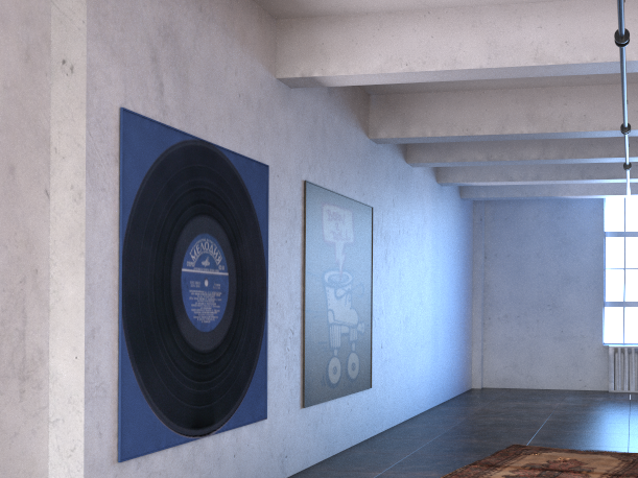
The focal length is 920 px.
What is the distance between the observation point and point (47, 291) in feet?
17.7

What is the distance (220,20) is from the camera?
23.3 feet

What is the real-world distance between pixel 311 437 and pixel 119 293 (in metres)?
3.66

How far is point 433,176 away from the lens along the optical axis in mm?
14133

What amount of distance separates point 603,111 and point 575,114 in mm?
293

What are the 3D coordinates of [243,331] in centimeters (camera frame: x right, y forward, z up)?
(-59, 734, -73)

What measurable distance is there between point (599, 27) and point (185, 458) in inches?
179

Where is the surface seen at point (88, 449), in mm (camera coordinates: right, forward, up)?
(-1295, 5326, -1190)

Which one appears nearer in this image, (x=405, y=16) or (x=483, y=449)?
(x=405, y=16)

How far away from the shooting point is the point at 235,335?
719 centimetres

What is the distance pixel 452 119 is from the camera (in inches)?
413

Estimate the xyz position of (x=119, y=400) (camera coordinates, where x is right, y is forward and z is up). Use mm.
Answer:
(-1180, 5621, -964)

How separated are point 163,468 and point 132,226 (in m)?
1.60

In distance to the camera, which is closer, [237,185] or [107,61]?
[107,61]

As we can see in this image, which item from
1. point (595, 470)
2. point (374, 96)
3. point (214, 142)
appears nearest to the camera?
point (214, 142)

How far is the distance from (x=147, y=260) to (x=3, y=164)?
1.17 meters

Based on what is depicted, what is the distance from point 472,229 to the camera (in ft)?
57.0

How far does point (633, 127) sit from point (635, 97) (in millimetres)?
328

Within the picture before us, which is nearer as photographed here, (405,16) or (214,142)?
(214,142)

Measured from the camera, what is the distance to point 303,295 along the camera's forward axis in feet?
28.4

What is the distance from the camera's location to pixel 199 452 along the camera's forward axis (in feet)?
21.7

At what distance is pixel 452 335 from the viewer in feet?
50.8

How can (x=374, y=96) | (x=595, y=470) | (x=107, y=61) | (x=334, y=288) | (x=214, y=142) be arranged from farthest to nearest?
1. (x=374, y=96)
2. (x=334, y=288)
3. (x=595, y=470)
4. (x=214, y=142)
5. (x=107, y=61)
